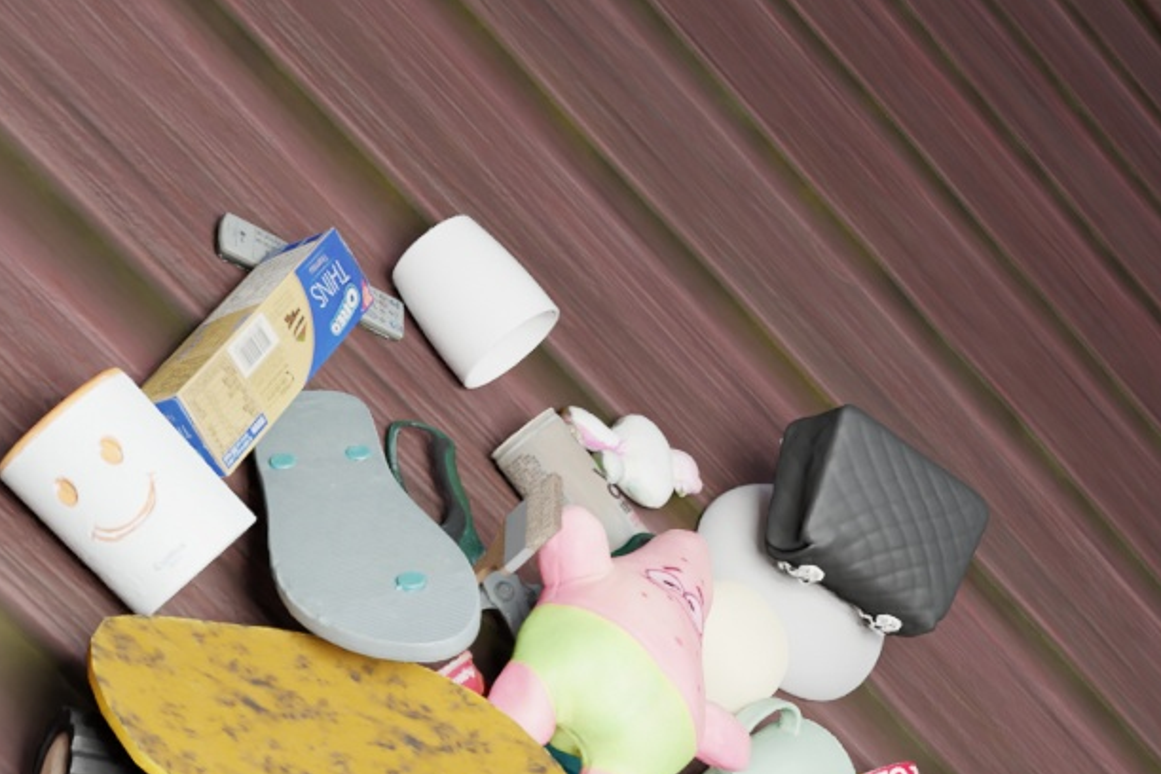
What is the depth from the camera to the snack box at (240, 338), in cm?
101.4
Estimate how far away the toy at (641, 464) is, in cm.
124.4
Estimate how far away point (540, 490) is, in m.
1.099
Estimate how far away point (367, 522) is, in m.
0.936
